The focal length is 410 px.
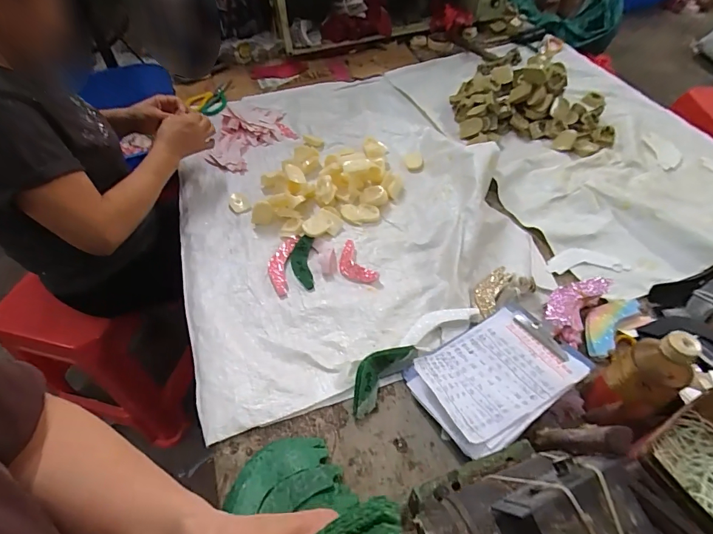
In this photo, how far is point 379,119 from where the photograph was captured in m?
1.020

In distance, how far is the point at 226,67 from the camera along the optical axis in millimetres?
1322

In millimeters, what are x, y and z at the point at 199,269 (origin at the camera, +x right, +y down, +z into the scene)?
(-279, 4, 733)

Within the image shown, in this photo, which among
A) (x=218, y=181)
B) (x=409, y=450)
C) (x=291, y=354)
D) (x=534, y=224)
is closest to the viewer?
(x=409, y=450)

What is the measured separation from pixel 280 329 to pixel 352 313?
118 mm

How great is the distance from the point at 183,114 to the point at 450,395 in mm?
730

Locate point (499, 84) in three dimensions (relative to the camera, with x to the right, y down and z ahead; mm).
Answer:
(375, -481, 1084)

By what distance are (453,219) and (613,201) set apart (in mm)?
344

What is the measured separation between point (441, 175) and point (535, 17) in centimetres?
211.4

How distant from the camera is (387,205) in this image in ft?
2.767

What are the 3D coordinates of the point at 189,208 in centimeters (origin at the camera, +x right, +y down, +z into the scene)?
(-34.8, -12.2, 86.0)

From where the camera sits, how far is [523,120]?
100.3 centimetres

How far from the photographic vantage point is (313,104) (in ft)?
3.437

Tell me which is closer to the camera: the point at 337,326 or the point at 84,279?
the point at 337,326

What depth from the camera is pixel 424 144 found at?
3.165 feet

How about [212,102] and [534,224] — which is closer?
[534,224]

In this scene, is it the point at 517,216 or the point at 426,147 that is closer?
the point at 517,216

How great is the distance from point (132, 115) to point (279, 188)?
1.122ft

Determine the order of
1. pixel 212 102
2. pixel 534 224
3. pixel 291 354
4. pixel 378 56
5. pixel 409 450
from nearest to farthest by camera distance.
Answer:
pixel 409 450, pixel 291 354, pixel 534 224, pixel 212 102, pixel 378 56

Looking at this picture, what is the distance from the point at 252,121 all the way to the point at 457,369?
0.777m

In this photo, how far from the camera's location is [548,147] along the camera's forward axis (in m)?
0.971

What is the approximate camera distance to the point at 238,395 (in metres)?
0.580

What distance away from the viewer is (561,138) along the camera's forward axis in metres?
0.968
